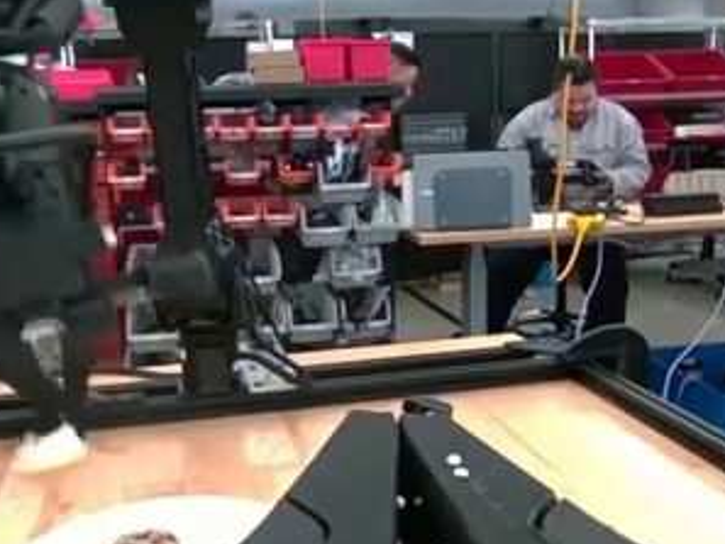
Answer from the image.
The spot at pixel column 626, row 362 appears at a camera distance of 79.2 centimetres.
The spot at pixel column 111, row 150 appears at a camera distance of 228.8 centimetres.
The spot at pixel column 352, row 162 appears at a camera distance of 221.7 centimetres.
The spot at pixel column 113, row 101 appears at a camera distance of 231.0 centimetres.
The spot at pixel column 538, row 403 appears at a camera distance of 73.2 centimetres.
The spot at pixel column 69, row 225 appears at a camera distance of 40.0 centimetres.
